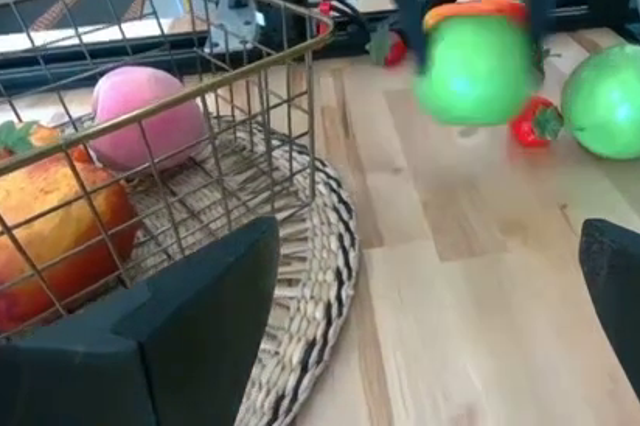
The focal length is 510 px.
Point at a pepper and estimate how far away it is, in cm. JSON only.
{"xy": [535, 125], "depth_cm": 37.4}
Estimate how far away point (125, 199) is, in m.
0.277
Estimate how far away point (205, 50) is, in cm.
51.6
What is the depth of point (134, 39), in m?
0.560
